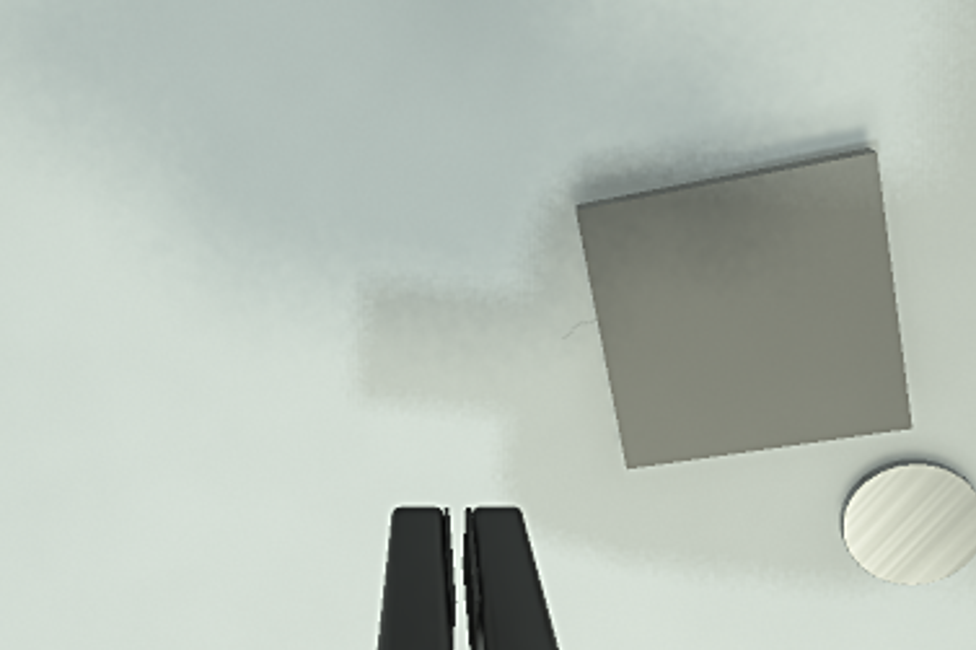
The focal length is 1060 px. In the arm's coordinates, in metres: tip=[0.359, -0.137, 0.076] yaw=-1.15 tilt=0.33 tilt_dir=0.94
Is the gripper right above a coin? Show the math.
Coin: at (912, 521)
Where the gripper would land: (481, 405)
Gap right in the picture ≈ 0.073 m
Gap up in the picture ≈ -0.015 m
Picture right, in the arm's axes = (cos(yaw), sin(yaw)) = (cos(-1.15), sin(-1.15)) = (0.408, -0.913)
Picture up, in the arm's axes = (-sin(yaw), cos(yaw)) = (0.913, 0.408)
Move = gap right * picture right + gap up * picture up = 0.073 * (0.408, -0.913) + (-0.015) * (0.913, 0.408) = (0.016, -0.073) m
New position = tip + move = (0.359, -0.137) + (0.016, -0.073) = (0.375, -0.210) m
Distance to move = sqrt(0.016^2 + (-0.073)^2) = 0.075 m
Lined up (within 0.02 m)? 0.075 >= 0.02, so no
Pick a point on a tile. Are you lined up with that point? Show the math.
Tile: at (749, 312)
Where the gripper would land: (481, 405)
Gap right in the picture ≈ 0.043 m
Gap up in the picture ≈ 0.021 m
Picture right, in the arm's axes = (cos(yaw), sin(yaw)) = (cos(-1.15), sin(-1.15)) = (0.408, -0.913)
Picture up, in the arm's axes = (-sin(yaw), cos(yaw)) = (0.913, 0.408)
Move = gap right * picture right + gap up * picture up = 0.043 * (0.408, -0.913) + 0.021 * (0.913, 0.408) = (0.037, -0.031) m
New position = tip + move = (0.359, -0.137) + (0.037, -0.031) = (0.396, -0.168) m
Distance to move = sqrt(0.037^2 + (-0.031)^2) = 0.048 m
Lined up (within 0.02 m)? 0.048 >= 0.02, so no
